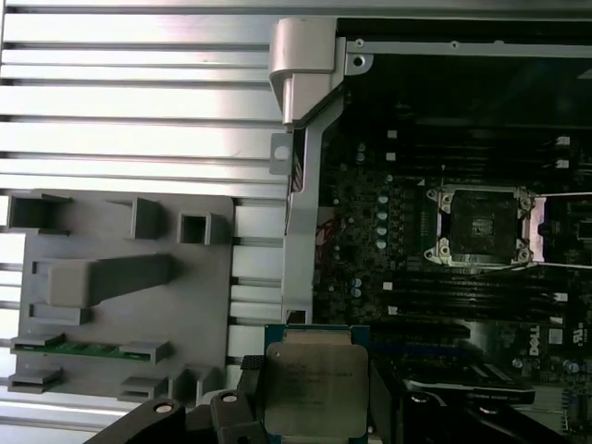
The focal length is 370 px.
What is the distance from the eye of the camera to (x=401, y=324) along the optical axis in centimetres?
33.4

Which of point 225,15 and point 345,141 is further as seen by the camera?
point 225,15

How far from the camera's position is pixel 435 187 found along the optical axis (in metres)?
0.34

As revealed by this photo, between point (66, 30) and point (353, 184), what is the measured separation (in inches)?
13.80

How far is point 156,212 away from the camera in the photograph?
1.202 feet

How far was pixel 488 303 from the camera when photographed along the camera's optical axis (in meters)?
0.33

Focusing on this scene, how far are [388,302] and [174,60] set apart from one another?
325 millimetres

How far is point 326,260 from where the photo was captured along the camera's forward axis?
13.24 inches

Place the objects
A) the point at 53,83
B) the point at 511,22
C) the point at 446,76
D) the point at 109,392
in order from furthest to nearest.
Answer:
the point at 53,83 → the point at 109,392 → the point at 446,76 → the point at 511,22

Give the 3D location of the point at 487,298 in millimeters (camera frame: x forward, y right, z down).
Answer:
(328, 175, 65)

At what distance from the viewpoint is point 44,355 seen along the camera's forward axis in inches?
14.58

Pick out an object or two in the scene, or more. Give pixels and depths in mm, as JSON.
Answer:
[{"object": "flat silvery square cpu", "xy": [310, 388], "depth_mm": 151}]

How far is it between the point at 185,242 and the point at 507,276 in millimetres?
292

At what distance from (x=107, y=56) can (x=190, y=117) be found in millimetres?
114

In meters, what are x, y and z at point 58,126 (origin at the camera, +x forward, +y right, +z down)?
(0.388, -0.251, -0.106)

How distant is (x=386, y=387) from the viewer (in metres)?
0.12

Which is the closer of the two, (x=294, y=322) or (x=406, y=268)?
(x=294, y=322)

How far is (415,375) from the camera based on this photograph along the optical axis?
27.6 centimetres
